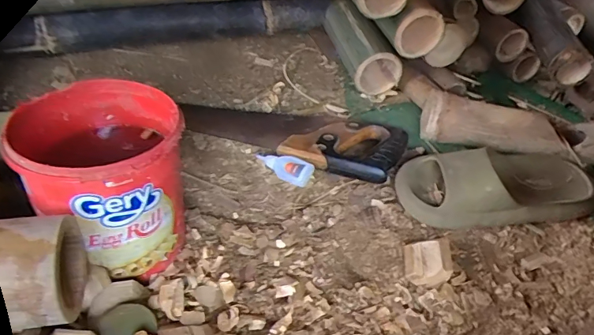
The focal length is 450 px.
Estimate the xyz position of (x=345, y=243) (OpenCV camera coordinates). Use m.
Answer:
(0.054, 0.084, 0.497)

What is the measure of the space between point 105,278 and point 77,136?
0.145 metres

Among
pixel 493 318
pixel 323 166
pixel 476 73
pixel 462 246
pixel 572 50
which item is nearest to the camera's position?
pixel 493 318

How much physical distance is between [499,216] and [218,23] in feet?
1.716

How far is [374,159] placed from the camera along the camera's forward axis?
561 millimetres

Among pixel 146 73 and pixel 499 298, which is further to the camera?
pixel 146 73

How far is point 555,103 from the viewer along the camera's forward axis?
755mm

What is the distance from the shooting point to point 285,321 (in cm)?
42.4

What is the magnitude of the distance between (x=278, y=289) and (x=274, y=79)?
41.8cm

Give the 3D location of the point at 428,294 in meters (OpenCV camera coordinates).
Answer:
(0.132, 0.126, 0.448)

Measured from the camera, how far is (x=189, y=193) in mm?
544

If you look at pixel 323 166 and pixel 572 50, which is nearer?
pixel 323 166

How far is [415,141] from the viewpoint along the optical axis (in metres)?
0.635

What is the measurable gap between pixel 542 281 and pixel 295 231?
269 mm

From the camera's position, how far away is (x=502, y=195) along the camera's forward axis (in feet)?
1.682

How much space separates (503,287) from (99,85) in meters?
0.459

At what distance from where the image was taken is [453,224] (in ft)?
1.706

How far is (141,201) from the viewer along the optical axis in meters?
0.384

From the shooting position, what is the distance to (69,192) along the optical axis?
0.347 meters

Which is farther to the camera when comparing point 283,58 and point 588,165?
point 283,58

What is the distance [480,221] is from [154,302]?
1.195ft

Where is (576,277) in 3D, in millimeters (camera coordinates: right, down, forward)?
(304, 120, 487)

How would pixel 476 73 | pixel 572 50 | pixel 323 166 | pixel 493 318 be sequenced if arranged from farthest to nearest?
pixel 476 73, pixel 572 50, pixel 323 166, pixel 493 318
